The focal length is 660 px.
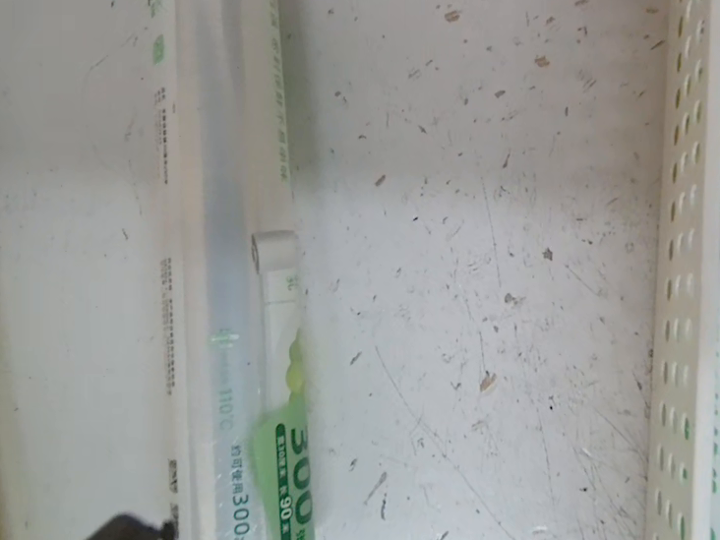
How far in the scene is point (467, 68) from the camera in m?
0.28

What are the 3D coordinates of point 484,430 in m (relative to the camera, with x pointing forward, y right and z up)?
(0.273, 0.052, -0.060)

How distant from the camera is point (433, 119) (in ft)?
0.92

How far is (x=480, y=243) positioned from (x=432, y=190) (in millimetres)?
30

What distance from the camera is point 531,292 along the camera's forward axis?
272 mm

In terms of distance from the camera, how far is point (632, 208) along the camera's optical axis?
266 millimetres

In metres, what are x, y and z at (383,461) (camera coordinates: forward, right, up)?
(0.279, 0.012, -0.070)

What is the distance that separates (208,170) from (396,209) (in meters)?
0.08

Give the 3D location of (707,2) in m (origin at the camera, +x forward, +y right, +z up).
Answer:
(0.197, 0.117, 0.084)

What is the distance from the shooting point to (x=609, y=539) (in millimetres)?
263

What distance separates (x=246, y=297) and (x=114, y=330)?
0.08 meters

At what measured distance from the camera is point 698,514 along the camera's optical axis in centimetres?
18.3

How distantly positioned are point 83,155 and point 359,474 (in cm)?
17.2

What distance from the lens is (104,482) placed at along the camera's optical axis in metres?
0.30

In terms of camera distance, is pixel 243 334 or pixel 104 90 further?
pixel 104 90

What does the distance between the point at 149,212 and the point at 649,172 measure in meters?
0.21

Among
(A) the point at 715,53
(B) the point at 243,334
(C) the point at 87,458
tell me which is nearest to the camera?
(A) the point at 715,53

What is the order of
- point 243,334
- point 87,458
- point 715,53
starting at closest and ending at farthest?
point 715,53
point 243,334
point 87,458

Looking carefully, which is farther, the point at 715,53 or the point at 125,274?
the point at 125,274

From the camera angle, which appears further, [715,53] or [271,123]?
[271,123]

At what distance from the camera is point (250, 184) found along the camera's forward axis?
249mm

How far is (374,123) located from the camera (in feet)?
0.94

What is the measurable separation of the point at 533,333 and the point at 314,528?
0.11 meters
